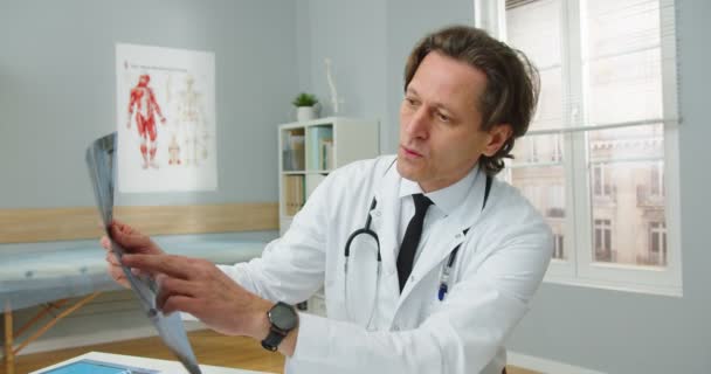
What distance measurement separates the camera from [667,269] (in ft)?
9.82

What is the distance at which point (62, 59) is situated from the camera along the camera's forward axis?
4.05 meters

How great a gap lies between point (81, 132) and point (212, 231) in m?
1.15

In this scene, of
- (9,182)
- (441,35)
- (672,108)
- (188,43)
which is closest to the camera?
(441,35)

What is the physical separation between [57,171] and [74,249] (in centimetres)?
52

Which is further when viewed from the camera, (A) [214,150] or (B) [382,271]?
(A) [214,150]

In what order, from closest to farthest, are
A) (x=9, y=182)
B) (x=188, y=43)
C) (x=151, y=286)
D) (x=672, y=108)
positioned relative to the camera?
(x=151, y=286), (x=672, y=108), (x=9, y=182), (x=188, y=43)

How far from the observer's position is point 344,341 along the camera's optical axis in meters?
0.97

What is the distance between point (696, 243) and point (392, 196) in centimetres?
193

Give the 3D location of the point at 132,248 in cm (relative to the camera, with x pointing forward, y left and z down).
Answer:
(99, 35, 10)

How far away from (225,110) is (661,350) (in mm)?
3316

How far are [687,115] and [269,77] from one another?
10.2ft

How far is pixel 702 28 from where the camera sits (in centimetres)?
274

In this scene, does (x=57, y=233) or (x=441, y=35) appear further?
(x=57, y=233)

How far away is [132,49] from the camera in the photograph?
4.30 meters

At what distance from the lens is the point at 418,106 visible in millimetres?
1334

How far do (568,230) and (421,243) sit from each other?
7.40 ft

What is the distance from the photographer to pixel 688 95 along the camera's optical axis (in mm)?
2809

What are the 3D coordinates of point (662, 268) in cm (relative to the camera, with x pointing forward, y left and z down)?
(305, -151, 40)

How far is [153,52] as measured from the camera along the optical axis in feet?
14.4

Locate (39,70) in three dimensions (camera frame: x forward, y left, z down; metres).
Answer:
(3.96, 2.02, -0.74)

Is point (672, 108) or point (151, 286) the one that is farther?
point (672, 108)

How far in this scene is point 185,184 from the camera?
4531 millimetres
